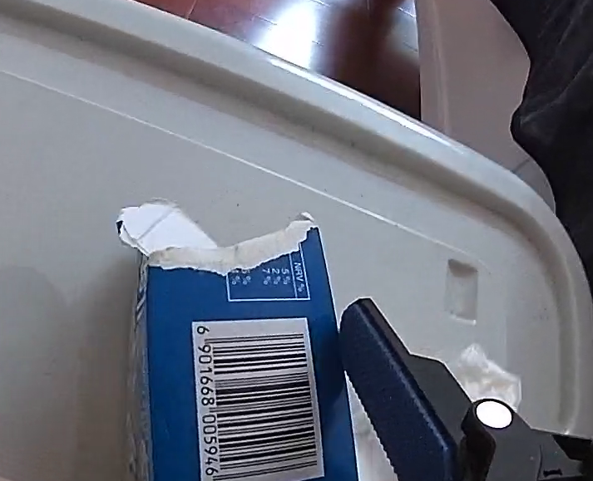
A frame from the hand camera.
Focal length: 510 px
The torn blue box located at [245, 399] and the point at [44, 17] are 18 centimeters apart.
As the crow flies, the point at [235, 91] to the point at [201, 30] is 3 centimeters.
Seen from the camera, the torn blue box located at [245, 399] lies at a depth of 11 centimeters.
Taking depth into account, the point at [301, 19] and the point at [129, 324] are 83 centimeters apart.
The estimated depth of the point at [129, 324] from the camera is 15 centimeters.
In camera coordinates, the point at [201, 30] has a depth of 21 centimeters.
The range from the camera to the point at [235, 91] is 21 centimeters.
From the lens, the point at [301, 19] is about 86 centimeters away.
